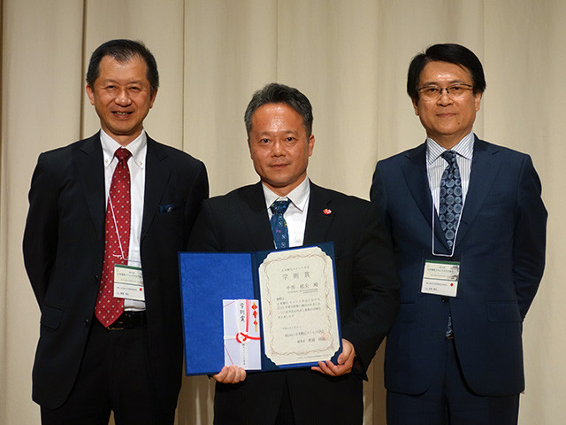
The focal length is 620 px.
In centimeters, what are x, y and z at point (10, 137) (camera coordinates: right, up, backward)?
(-136, 37, -308)

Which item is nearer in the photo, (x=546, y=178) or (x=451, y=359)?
(x=451, y=359)

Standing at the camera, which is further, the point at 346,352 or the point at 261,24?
the point at 261,24

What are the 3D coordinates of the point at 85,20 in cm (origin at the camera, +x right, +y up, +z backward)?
(-100, 97, -313)

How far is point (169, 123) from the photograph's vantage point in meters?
3.12

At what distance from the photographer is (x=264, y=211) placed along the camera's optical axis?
192 centimetres

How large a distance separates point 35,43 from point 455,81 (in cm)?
210

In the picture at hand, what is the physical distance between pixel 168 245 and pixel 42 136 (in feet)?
4.55

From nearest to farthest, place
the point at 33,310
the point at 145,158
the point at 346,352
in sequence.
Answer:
1. the point at 346,352
2. the point at 145,158
3. the point at 33,310

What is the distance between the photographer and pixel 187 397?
125 inches

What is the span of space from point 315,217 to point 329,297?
266mm

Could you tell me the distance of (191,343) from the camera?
5.67ft

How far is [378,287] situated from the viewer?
1874 millimetres

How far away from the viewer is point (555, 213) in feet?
10.3

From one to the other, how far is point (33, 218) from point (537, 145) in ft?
7.88

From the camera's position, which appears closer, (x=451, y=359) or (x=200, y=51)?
(x=451, y=359)

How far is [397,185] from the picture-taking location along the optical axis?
7.06 ft

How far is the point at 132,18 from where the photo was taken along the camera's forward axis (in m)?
3.15

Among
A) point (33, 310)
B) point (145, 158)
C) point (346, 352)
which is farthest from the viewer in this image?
point (33, 310)

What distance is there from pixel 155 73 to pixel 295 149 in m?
0.61

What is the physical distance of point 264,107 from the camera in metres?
1.95

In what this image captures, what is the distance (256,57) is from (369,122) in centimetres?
66

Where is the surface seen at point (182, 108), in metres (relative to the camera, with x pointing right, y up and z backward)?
(-0.51, 0.53, -3.14)
